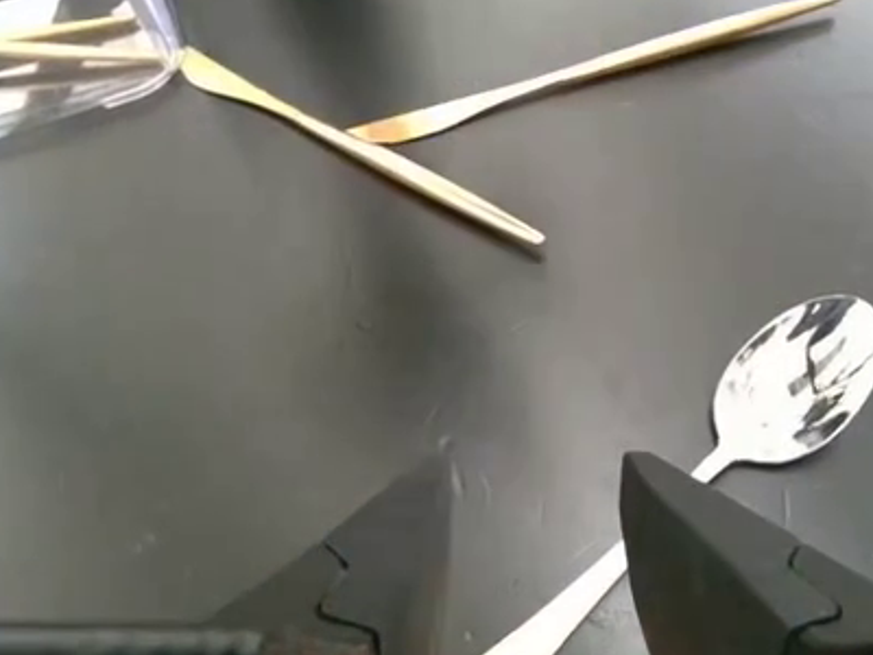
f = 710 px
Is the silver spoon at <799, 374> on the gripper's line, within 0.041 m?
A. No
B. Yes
A.
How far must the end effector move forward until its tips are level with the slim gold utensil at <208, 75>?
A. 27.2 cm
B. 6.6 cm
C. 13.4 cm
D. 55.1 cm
A.
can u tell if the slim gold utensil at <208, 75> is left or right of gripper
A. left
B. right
A.
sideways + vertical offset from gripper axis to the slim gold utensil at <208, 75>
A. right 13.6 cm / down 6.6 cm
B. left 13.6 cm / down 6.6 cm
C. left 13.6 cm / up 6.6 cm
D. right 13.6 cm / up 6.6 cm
C.
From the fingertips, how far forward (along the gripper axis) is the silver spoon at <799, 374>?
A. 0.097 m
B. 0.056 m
A.
